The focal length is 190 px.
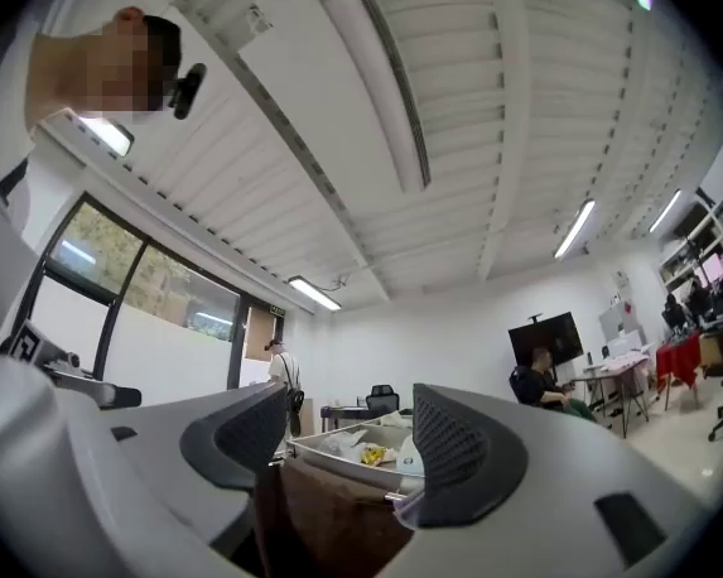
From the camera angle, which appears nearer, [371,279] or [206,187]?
[206,187]

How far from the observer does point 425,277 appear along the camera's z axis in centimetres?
338.0

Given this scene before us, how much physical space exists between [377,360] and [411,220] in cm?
250.4

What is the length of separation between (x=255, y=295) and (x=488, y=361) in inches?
162.88

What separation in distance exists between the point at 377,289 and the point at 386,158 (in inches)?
90.09

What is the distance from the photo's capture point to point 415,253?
2625 mm

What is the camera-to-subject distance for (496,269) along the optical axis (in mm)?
3089

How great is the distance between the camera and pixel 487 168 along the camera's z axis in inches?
60.62

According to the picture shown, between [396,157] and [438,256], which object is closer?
[396,157]

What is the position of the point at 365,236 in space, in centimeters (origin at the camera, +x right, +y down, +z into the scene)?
(5.1, -66.3, 234.4)

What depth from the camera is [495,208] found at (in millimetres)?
1935

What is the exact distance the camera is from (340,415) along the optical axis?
284.1cm

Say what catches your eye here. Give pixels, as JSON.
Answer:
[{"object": "brown bag", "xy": [324, 518]}]

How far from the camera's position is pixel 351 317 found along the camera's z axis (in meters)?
3.938

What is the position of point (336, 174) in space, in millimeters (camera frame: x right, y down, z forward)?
(-178, -835, 1247)

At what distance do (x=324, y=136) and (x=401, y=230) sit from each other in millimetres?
1520

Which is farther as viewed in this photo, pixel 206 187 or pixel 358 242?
pixel 358 242

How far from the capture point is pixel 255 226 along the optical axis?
2009 millimetres
